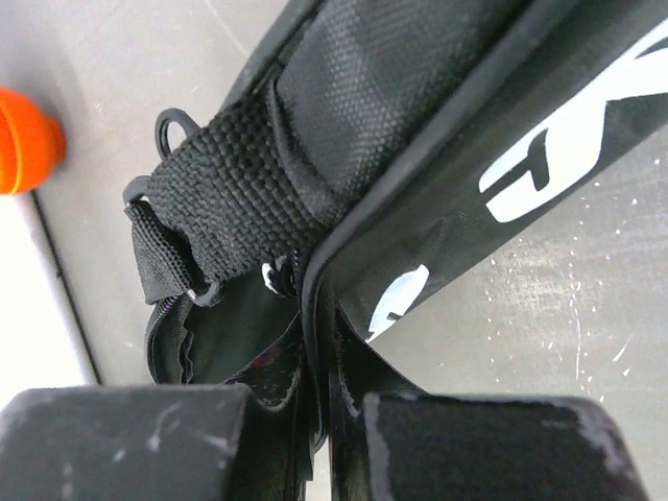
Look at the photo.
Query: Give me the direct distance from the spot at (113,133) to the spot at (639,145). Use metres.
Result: Somewhere around 0.42 metres.
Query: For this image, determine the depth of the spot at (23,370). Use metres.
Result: The depth is 0.49 metres.
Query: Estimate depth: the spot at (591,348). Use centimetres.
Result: Maybe 23 centimetres.
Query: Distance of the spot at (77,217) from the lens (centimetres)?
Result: Estimated at 47 centimetres.
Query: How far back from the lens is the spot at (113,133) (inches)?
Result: Looks like 16 inches.
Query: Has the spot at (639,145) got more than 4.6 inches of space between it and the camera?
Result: yes
